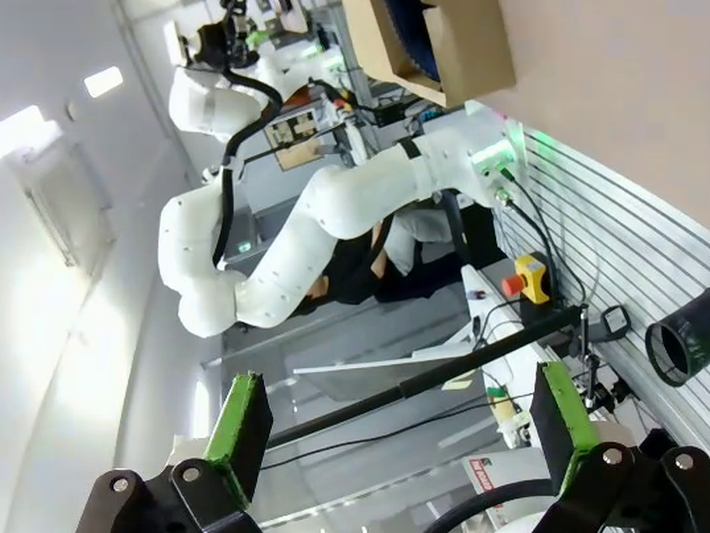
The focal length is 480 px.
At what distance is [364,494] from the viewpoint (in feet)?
9.755

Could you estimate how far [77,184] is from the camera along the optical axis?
10.064ft

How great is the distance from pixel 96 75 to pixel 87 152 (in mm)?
1001

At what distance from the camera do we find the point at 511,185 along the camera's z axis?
2.870ft

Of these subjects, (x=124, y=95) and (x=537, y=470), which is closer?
(x=537, y=470)

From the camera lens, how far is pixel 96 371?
8.641 ft

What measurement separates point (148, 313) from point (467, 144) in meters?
3.357

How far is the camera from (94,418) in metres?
2.427

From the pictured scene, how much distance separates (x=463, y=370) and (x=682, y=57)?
480mm

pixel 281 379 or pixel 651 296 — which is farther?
pixel 281 379

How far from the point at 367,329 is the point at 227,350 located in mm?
1430

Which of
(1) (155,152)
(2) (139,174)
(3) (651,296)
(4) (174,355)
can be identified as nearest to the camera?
(3) (651,296)

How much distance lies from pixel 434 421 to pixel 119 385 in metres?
2.179

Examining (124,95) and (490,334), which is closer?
(490,334)

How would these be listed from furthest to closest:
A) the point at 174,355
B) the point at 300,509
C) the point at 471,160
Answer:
1. the point at 174,355
2. the point at 300,509
3. the point at 471,160

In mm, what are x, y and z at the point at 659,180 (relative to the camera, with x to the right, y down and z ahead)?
(234, -66, 314)

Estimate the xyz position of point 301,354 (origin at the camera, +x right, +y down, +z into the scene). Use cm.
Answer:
(-48.7, 79.7, 430.3)

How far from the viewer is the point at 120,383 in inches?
111.76

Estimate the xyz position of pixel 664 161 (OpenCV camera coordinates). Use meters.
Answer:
(0.230, -0.078, 0.301)

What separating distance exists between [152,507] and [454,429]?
336.6 centimetres

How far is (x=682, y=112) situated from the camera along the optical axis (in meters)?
0.259

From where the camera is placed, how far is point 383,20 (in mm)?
583

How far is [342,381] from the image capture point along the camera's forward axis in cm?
98.3
